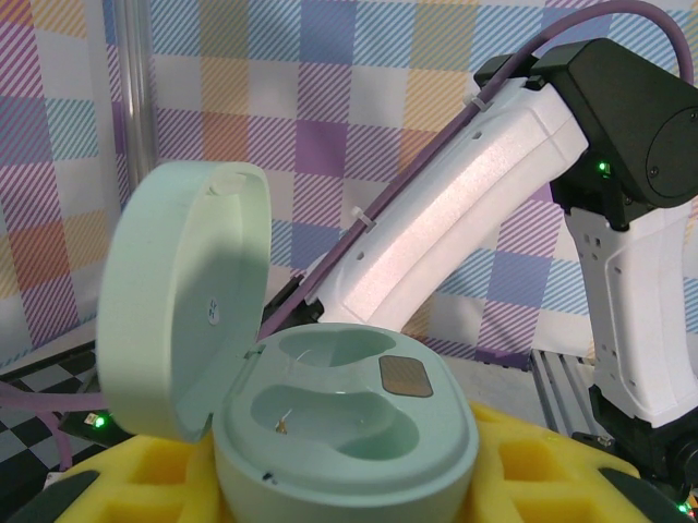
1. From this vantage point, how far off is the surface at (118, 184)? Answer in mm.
767 mm from the camera.
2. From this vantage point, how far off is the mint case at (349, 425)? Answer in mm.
70 mm from the camera.
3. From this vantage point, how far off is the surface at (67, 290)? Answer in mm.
687 mm from the camera.
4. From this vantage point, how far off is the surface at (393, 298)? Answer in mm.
245 mm from the camera.
